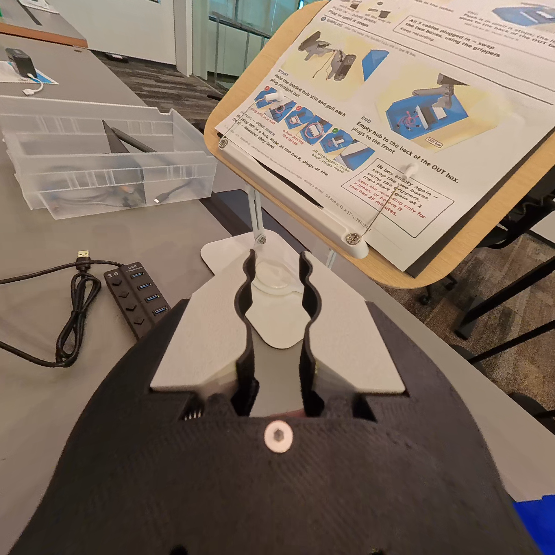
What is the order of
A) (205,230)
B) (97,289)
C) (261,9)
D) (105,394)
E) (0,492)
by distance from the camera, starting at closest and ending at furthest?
1. (105,394)
2. (0,492)
3. (97,289)
4. (205,230)
5. (261,9)

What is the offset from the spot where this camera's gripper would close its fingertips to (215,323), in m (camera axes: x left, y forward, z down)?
(0.022, -0.070, 0.031)

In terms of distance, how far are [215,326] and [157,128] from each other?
2.027ft

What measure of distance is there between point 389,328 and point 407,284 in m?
0.14

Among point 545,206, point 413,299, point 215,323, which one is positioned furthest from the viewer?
point 413,299

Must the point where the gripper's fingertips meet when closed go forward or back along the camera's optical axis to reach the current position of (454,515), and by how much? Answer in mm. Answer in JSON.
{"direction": "back", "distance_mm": 113}

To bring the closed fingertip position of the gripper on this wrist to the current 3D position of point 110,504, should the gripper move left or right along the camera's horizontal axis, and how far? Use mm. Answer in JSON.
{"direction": "left", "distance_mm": 29}

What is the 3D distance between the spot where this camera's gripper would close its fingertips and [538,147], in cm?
23.6

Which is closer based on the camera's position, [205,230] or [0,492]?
[0,492]

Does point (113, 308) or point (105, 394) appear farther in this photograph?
point (113, 308)

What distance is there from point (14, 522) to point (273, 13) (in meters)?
6.51

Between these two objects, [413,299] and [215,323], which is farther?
[413,299]

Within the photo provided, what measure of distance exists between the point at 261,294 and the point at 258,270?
4.6 cm

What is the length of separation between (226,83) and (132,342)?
5586 mm

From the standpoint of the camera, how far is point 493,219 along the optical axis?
0.19 metres

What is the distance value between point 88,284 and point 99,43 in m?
5.23

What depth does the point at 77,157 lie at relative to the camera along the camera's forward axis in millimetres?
317

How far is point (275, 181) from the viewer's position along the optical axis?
9.40 inches

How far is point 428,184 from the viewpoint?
0.21 meters

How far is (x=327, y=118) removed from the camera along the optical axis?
25.5cm

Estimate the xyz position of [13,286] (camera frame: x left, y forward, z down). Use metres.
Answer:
(0.317, 0.280, 0.011)

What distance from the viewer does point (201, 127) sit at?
1.10 metres

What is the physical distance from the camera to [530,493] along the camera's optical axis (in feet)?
0.89

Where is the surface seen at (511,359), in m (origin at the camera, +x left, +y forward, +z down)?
(-1.485, 1.478, 0.518)

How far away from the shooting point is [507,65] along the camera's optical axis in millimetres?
211

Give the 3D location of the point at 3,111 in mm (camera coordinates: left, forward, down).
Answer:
(444, 378, -269)

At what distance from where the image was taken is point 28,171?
29.7cm
